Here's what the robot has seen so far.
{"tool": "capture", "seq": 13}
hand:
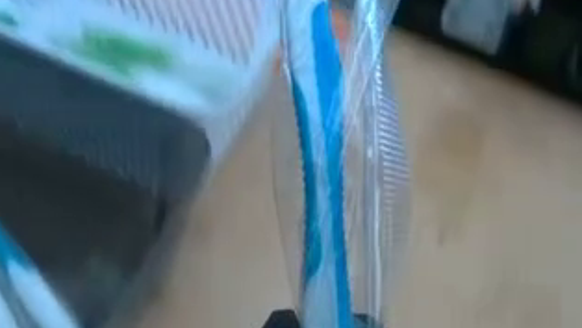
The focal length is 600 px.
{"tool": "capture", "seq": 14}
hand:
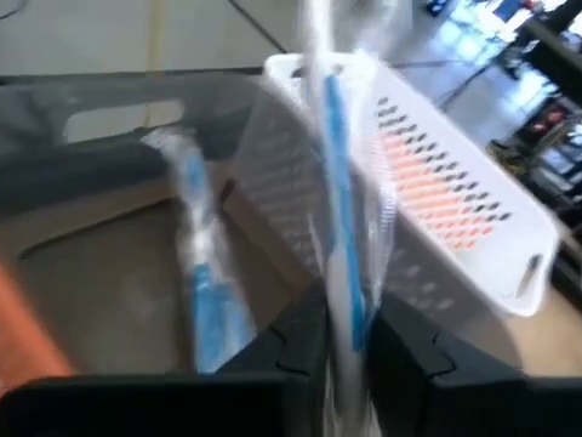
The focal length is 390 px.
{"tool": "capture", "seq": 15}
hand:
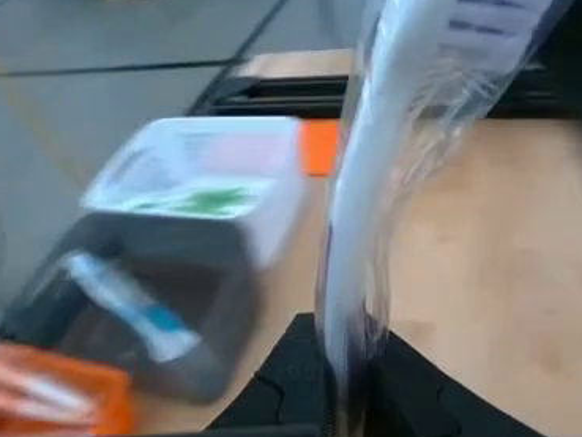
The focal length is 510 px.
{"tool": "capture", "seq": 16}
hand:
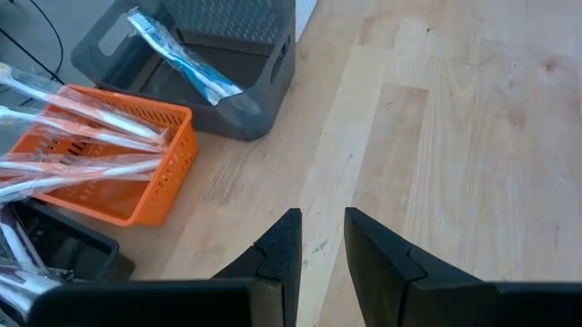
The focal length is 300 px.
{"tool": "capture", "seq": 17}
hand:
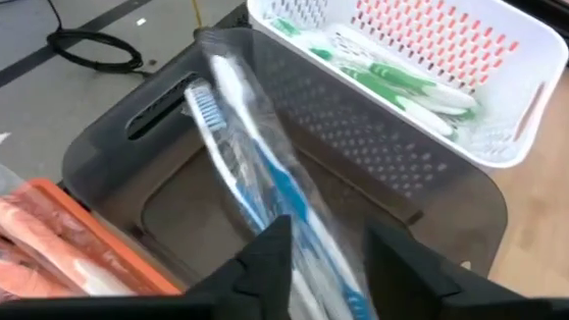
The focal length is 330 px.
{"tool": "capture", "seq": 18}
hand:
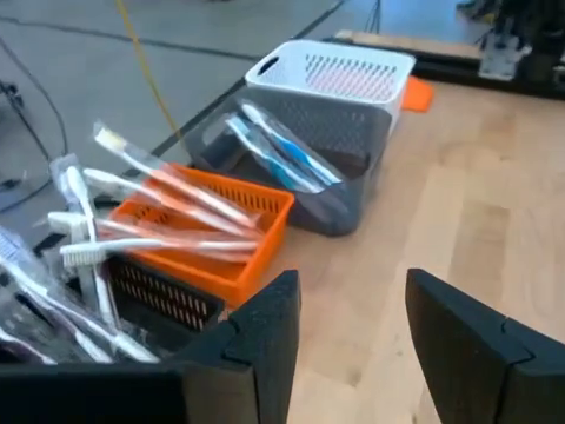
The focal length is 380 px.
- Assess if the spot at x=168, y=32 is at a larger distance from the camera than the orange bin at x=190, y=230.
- yes
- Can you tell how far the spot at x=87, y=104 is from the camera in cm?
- approx. 256.5 cm
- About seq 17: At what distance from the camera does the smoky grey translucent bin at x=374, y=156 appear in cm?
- approx. 23.2 cm
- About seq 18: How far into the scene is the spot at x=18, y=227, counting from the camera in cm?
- approx. 174.2 cm
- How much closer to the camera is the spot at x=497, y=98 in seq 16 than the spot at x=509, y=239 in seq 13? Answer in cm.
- 9.4 cm
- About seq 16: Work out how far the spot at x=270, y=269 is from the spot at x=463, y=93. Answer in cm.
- approx. 32.5 cm
